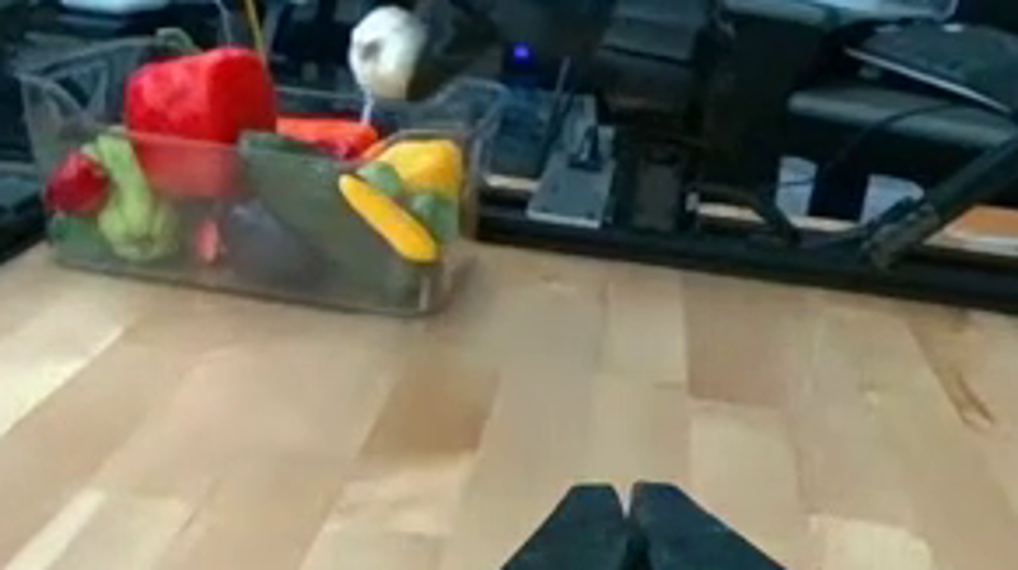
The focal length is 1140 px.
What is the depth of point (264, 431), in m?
0.482
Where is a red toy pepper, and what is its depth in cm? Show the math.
Pixel: (201, 96)
Opposite edges: (127, 124), (274, 124)
Size in the image = 274 - 127 = 147 px
Physical size ≈ 7.8 cm
Depth = focal length · physical size / size in the image = 1140 · 7.8 / 147 = 60.5 cm
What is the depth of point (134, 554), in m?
0.391
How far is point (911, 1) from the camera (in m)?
1.181
